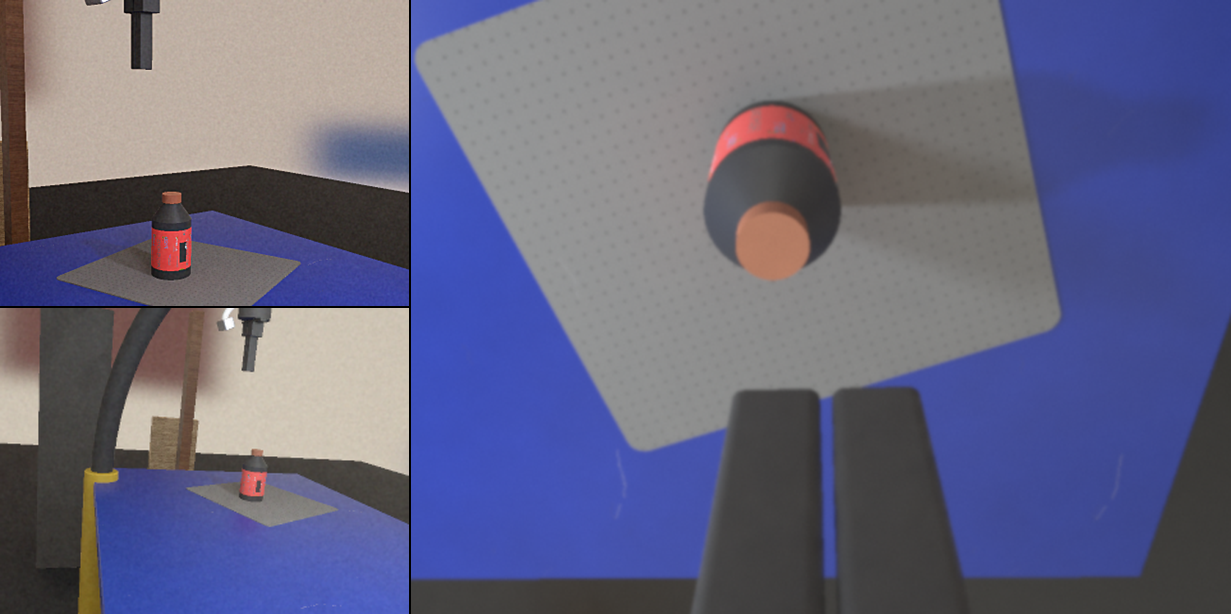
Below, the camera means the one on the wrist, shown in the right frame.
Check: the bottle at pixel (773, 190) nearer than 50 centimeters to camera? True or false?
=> True
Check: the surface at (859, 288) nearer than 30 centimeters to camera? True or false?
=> False
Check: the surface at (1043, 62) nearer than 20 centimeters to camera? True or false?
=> False
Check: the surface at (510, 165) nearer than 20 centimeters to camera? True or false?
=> False
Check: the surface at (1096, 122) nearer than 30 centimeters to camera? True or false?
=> False
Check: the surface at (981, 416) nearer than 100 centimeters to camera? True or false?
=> True
